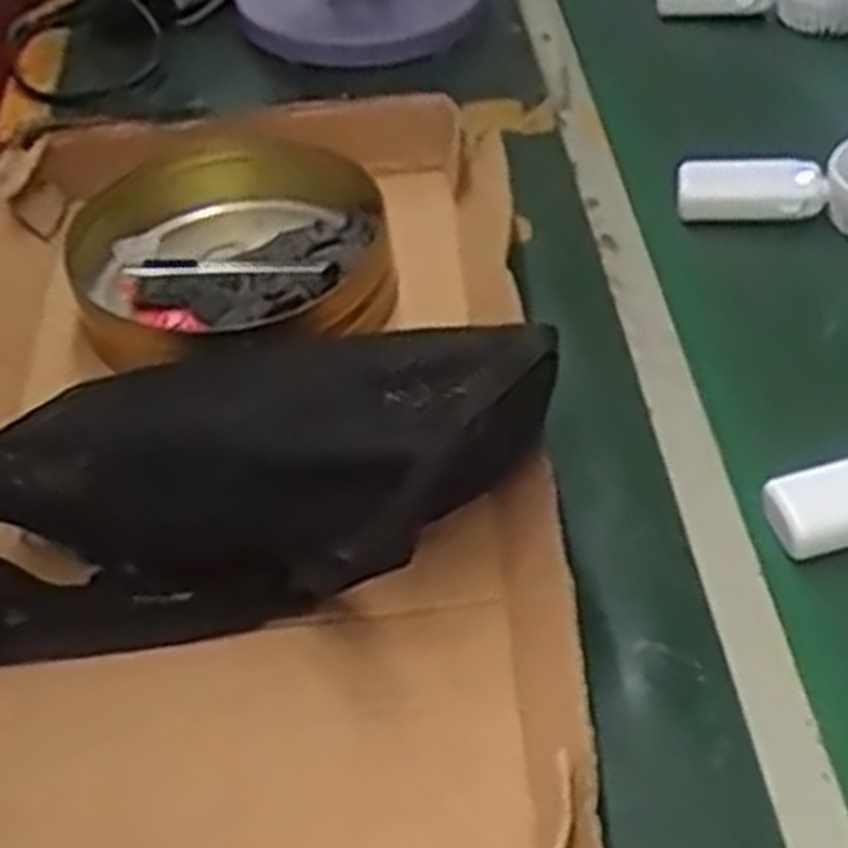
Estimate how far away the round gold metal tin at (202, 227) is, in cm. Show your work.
Endpoints: (66, 274), (387, 222)
Actual size ~ 20.2 cm
Size in the image = sqrt((387 - 66)**2 + (274 - 222)**2) = 325 px
Focal length ~ 1190 px
Distance = focal length * actual size / size in the image = 1190 * 20.2 / 325 = 74.0 cm
